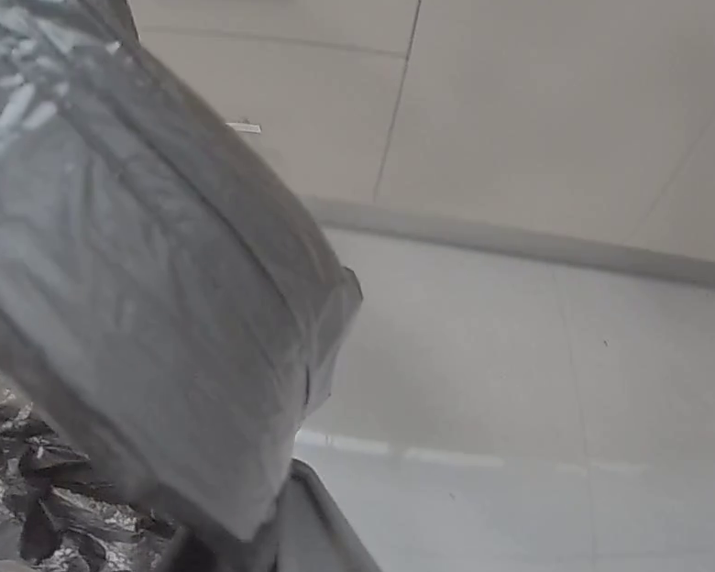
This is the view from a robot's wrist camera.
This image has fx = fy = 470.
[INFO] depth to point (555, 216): 0.63 m.
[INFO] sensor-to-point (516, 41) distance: 0.44 m.
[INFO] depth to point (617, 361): 0.69 m.
